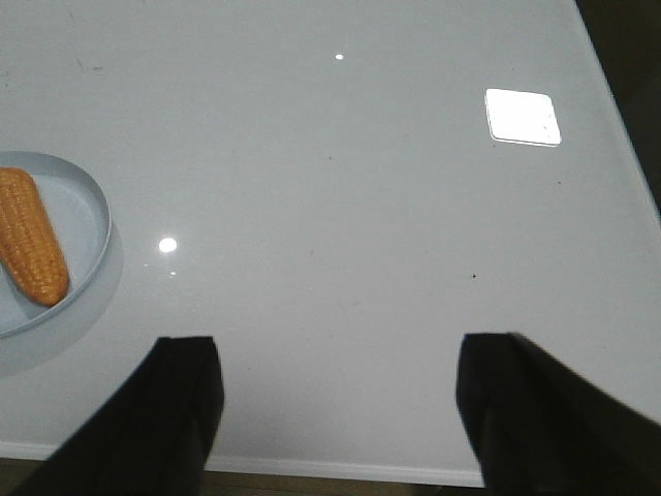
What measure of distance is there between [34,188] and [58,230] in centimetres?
4.1

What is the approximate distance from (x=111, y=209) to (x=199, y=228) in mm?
78

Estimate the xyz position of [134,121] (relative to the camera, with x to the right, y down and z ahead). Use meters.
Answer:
(-0.200, -0.119, 0.531)

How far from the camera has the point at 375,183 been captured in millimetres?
519

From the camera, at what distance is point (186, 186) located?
19.34 inches

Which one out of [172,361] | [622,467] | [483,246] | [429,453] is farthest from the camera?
[483,246]

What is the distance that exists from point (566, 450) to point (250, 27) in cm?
64.7

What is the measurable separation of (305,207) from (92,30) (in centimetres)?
35.0

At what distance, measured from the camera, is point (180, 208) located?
0.48m

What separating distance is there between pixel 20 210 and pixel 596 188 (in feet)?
1.82

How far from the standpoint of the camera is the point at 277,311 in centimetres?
43.0

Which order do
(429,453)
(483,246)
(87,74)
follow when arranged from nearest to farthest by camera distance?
(429,453), (483,246), (87,74)

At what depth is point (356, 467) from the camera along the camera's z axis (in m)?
0.37

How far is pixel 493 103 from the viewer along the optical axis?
0.61m

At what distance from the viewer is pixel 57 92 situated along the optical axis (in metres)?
0.54

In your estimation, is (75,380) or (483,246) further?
(483,246)

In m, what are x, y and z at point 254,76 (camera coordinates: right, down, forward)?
(-0.084, -0.184, 0.590)

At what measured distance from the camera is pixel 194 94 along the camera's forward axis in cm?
56.3

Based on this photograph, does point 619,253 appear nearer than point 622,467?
No

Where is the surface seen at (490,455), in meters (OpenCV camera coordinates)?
(0.029, 0.038, 0.090)

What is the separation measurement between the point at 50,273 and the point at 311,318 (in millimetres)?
207

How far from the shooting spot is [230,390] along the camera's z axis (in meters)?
0.39

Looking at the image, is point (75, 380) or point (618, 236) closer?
point (75, 380)
